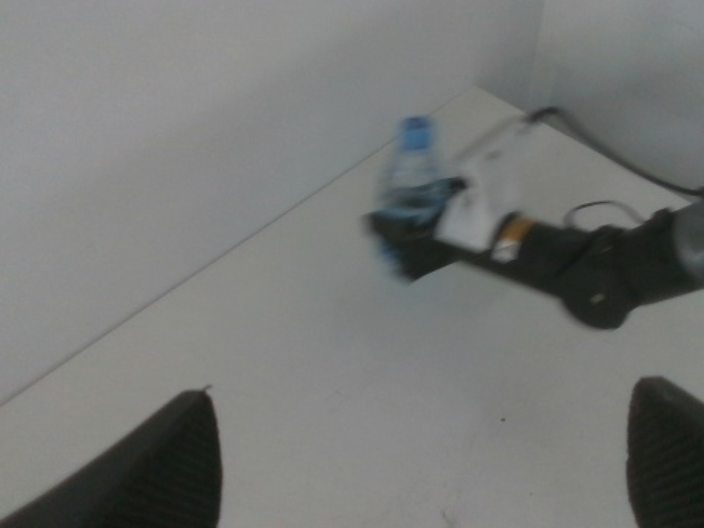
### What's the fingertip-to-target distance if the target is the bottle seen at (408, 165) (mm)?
437 millimetres

